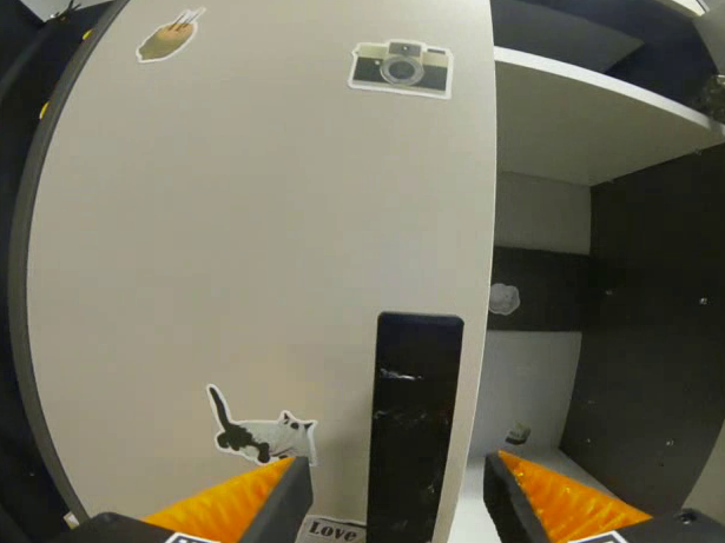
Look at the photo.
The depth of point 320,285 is 6.5 in.
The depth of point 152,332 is 6.5 in.
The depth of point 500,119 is 12.0 in.
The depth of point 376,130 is 6.6 in.
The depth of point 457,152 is 6.6 in.
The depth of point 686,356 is 10.0 in.
